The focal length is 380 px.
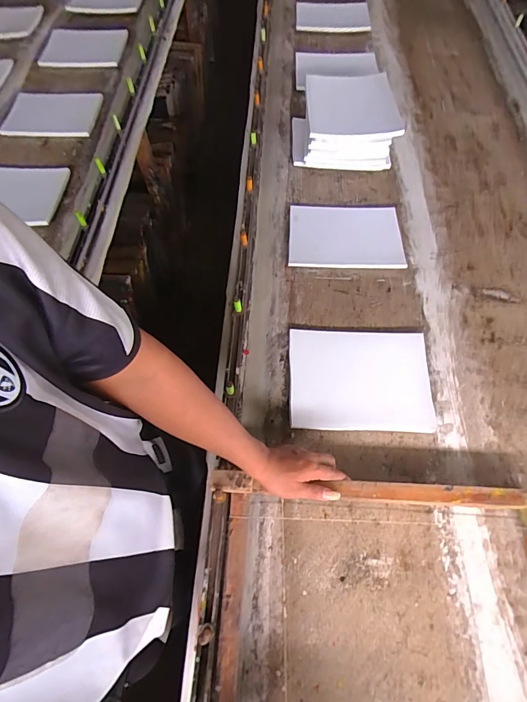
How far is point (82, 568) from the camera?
13.28 inches

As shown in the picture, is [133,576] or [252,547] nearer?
[133,576]

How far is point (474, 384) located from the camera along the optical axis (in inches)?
29.22

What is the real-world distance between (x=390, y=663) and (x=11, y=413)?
1.993 ft

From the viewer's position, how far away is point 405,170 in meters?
1.024

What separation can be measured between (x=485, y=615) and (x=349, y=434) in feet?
1.082

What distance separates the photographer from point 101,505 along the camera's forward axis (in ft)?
1.166

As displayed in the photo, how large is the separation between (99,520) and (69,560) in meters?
0.040

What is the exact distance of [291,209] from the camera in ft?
3.116

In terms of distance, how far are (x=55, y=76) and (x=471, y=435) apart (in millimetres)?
1467

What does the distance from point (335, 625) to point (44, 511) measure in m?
0.479

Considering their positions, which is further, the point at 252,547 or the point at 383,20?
the point at 383,20

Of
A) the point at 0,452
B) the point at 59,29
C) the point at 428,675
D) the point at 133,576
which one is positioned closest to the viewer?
the point at 0,452

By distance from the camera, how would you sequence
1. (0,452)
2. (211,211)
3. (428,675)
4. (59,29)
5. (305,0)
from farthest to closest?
(211,211) > (305,0) > (59,29) > (428,675) > (0,452)

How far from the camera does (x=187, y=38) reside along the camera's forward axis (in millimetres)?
1905

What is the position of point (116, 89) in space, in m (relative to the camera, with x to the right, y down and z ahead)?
(-0.430, -0.764, 1.116)

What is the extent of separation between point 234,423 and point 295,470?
5.06 inches

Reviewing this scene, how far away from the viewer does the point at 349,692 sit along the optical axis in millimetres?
516

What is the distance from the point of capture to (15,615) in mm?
258

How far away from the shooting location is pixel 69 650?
0.998 ft

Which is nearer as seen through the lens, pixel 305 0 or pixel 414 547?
pixel 414 547

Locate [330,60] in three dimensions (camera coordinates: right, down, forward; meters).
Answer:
(0.208, -0.900, 1.192)

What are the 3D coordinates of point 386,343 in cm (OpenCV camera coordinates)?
(25.5, -1.5, 78.1)
